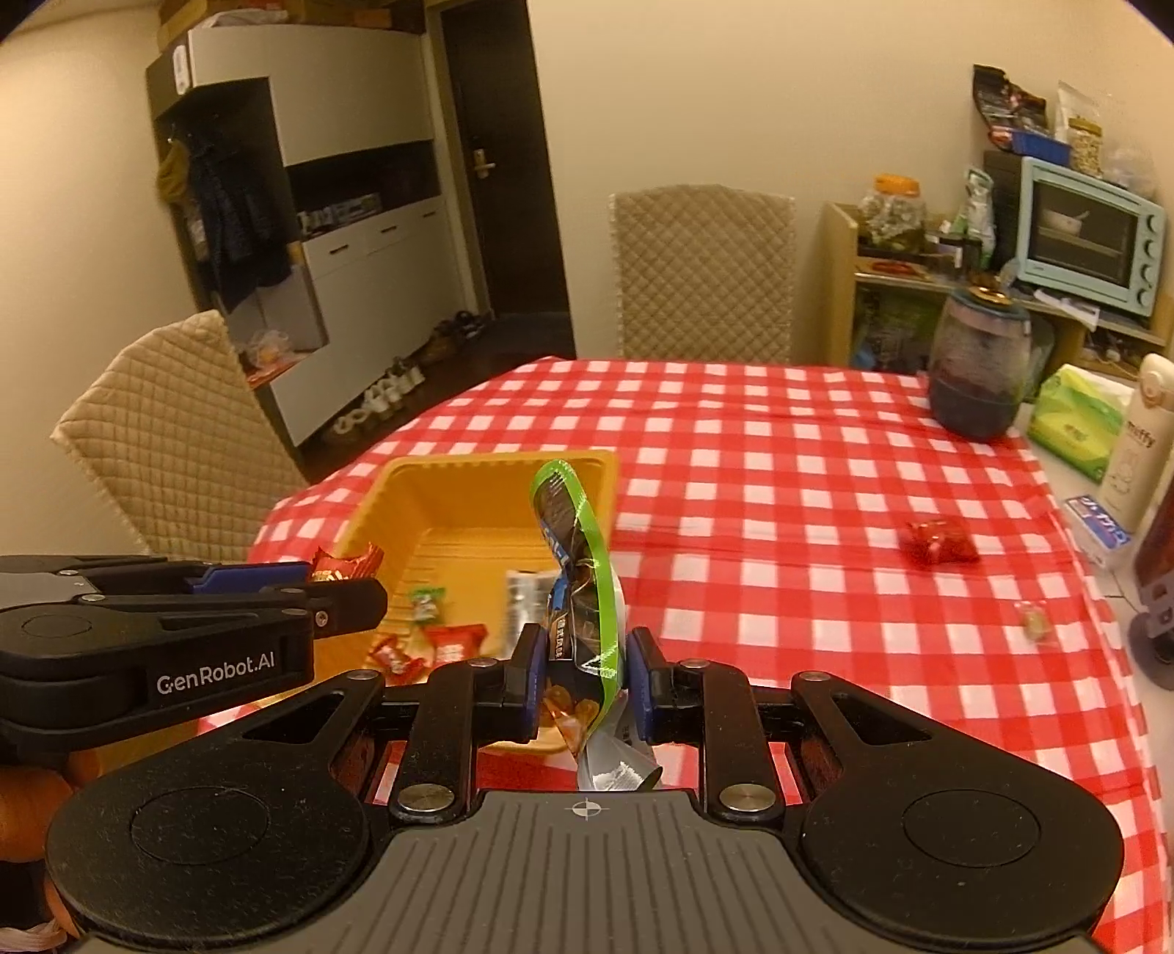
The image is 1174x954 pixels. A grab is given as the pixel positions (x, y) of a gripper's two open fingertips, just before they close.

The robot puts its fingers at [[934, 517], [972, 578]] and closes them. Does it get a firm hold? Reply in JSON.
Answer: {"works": true}

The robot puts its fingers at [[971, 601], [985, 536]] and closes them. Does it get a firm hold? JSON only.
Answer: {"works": false, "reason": "slips"}

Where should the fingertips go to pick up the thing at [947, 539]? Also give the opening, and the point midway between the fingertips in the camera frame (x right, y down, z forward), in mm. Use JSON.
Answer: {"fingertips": [[917, 520], [951, 584]], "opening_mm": 79, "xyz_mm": [290, 37, 393]}

